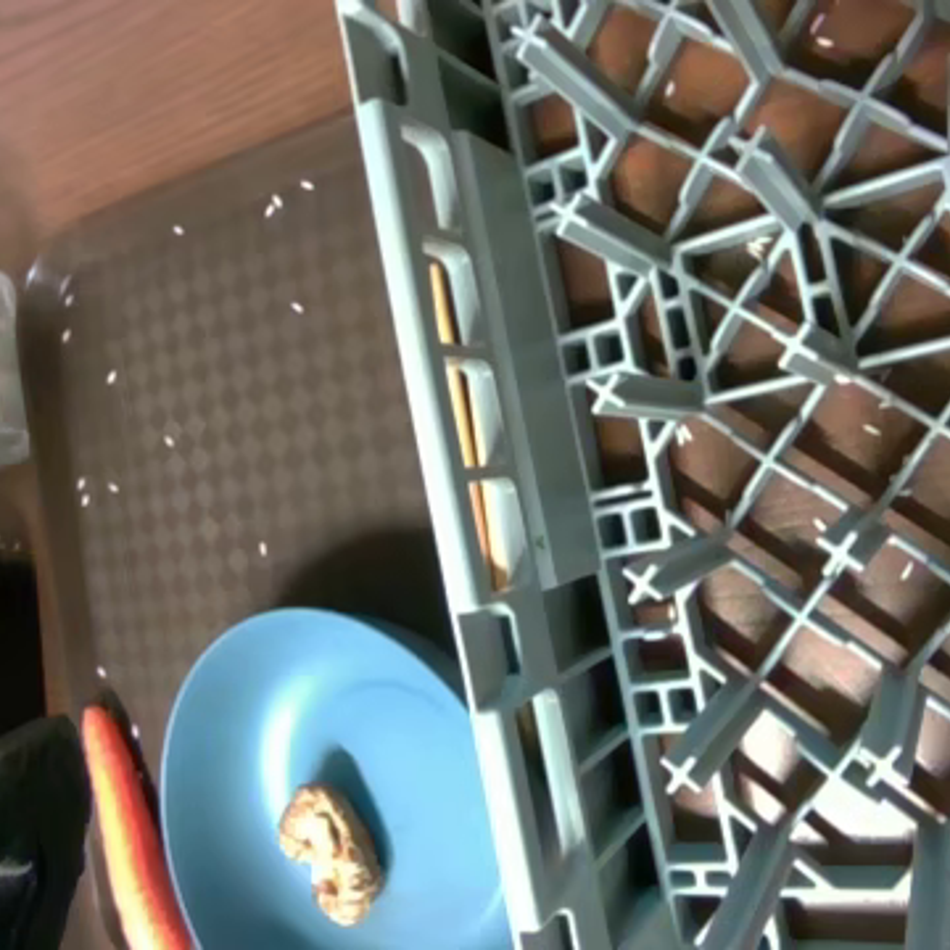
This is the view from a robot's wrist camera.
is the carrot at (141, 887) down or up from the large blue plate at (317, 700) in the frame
down
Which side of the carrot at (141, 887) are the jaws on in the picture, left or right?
right
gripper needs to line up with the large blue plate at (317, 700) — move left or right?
left
